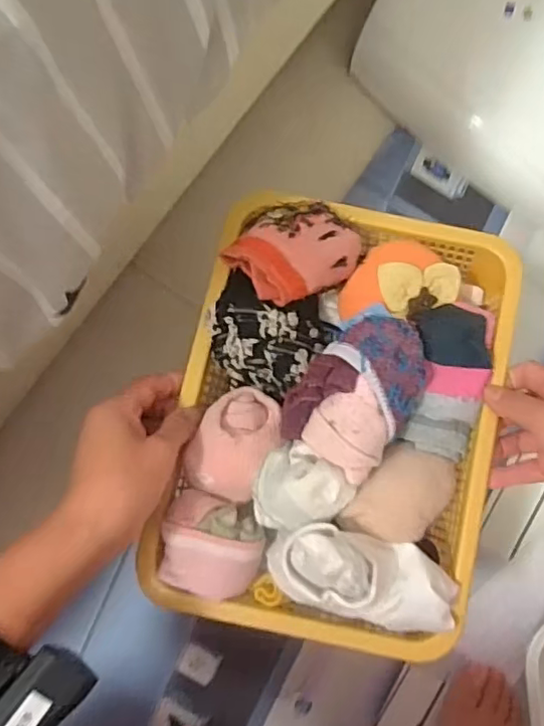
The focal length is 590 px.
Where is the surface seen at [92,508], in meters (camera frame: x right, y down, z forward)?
(-0.095, 0.082, 0.361)

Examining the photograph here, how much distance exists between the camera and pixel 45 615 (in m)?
0.35

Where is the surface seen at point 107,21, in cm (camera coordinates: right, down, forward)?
(-7.4, -16.5, 30.4)

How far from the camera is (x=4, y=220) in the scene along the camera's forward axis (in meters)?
0.32

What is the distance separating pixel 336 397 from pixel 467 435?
11.0 cm

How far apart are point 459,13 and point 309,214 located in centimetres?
33.0

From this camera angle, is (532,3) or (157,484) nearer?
(157,484)

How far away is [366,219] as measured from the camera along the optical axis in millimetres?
452

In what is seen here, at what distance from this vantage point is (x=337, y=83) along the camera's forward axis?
2.112 feet

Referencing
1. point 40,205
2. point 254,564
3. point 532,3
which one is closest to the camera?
point 40,205

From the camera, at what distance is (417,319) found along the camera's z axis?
1.415 ft

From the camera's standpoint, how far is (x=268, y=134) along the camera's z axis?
649mm

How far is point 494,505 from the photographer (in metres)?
0.58

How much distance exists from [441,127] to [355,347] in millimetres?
365

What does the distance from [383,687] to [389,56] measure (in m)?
0.65

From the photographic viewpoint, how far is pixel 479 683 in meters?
0.55

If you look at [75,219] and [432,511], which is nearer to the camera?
[75,219]

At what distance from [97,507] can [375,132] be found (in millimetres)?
489

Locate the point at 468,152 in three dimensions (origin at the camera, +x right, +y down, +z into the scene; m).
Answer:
(0.222, -0.234, 0.624)

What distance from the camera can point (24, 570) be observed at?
0.34m

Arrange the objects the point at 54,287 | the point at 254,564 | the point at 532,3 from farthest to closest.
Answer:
1. the point at 532,3
2. the point at 254,564
3. the point at 54,287

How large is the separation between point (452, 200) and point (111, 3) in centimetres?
42.2
